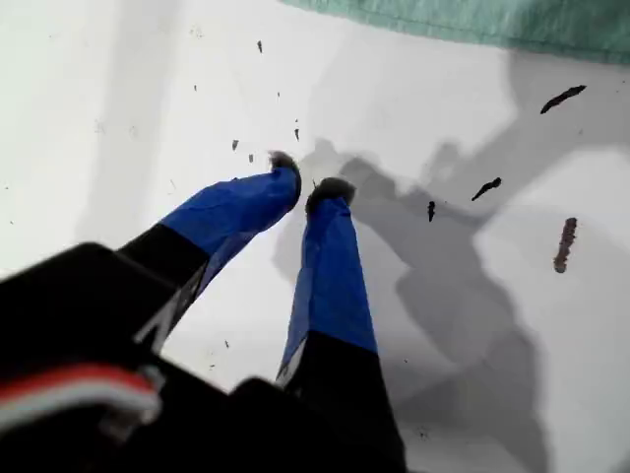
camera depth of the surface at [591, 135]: 0.142 m.
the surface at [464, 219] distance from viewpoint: 0.167 m.
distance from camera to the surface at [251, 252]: 0.220 m.
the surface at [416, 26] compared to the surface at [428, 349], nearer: The surface at [416, 26].
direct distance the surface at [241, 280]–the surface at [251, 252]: 0.017 m.
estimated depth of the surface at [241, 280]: 0.228 m.
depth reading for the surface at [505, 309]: 0.169 m.
